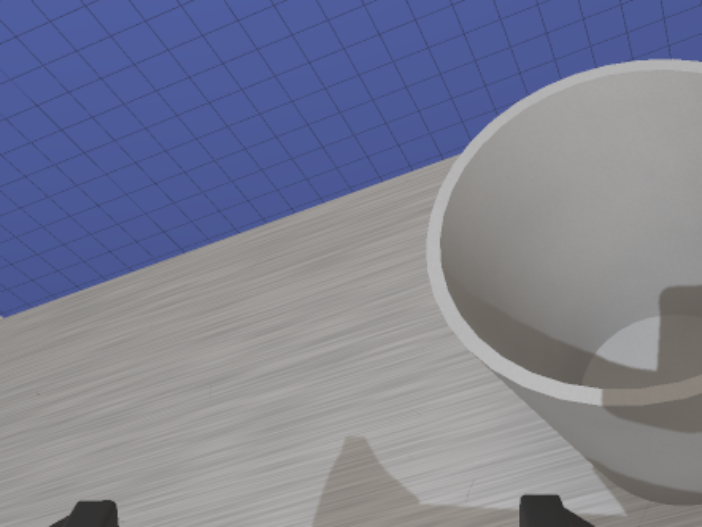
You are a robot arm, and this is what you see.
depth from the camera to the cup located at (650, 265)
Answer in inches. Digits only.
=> 8.8
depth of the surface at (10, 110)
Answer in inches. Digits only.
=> 26.9
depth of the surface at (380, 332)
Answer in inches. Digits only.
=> 11.0
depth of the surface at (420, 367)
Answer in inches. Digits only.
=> 10.4
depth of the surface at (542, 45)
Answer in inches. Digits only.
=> 26.7
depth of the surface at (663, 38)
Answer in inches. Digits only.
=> 26.9
